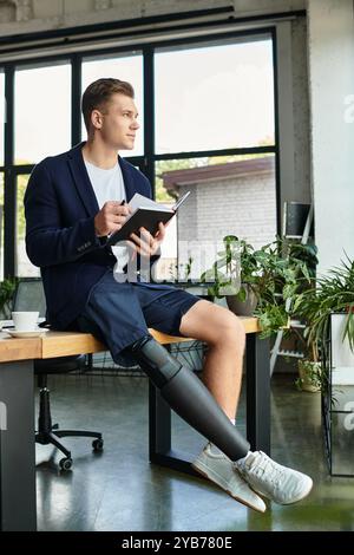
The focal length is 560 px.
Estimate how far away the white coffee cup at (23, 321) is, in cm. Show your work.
Edge pixels: (12, 318), (39, 318)
Actual size ≈ 7.8 cm
Size in pixels = 39 - 12 = 27 px
Distance from the camera = focal length · actual size / size in pixels = 560 · 7.8 / 27 = 161.8 cm
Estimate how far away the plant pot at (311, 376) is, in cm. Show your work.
Edge pixels: (309, 360), (309, 392)
Actual size ≈ 25.4 cm
Size in pixels = 392 - 360 = 32 px
Distance from the camera = focal length · actual size / size in pixels = 560 · 25.4 / 32 = 444.5 cm
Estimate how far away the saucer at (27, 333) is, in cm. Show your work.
Edge pixels: (0, 333), (49, 331)
Actual size ≈ 14.0 cm
Size in pixels = √((49 - 0)² + (333 - 331)²) = 49 px
Distance from the camera = focal length · actual size / size in pixels = 560 · 14.0 / 49 = 160.0 cm
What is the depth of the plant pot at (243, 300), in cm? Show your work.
Edge pixels: (244, 284), (244, 317)
Actual size ≈ 14.2 cm
Size in pixels = 317 - 284 = 33 px
Distance from the camera = focal length · actual size / size in pixels = 560 · 14.2 / 33 = 241.0 cm
